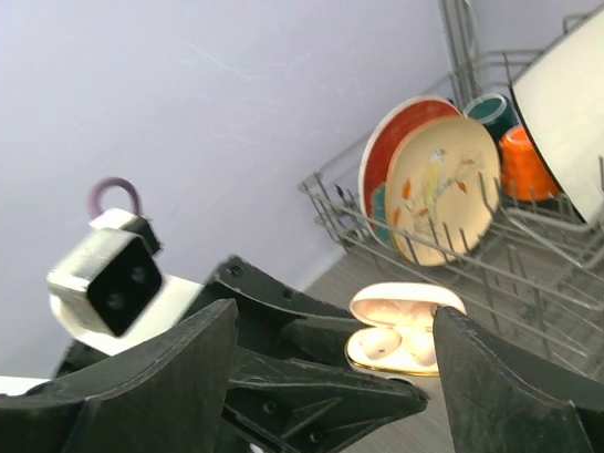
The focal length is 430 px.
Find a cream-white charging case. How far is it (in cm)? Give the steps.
Pixel: (395, 349)
Opposite edges: (385, 377), (415, 283)
Apparent span = √((415 − 385)² + (377 − 283)²) = 99 px
Actual span ≈ 4.3 cm
Distance from the camera = focal length × actual span / apparent span = 430 × 4.3 / 99 = 18.7 cm
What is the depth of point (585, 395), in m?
0.072
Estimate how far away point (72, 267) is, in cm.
19.8
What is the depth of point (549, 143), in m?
0.521
